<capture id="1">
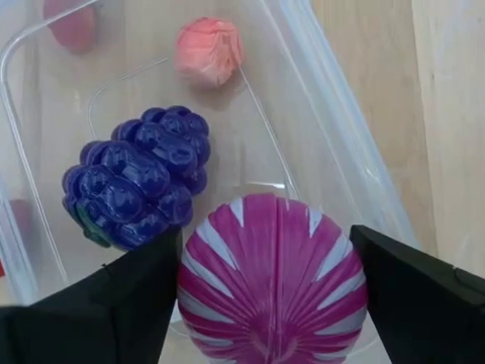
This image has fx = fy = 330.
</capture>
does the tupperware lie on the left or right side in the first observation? left
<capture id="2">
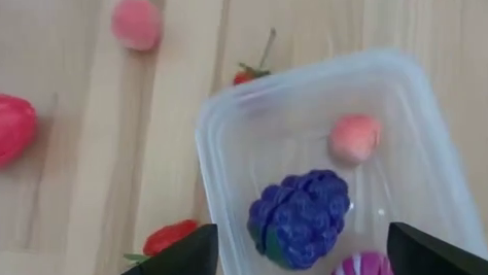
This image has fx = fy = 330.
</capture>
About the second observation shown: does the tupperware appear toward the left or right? right
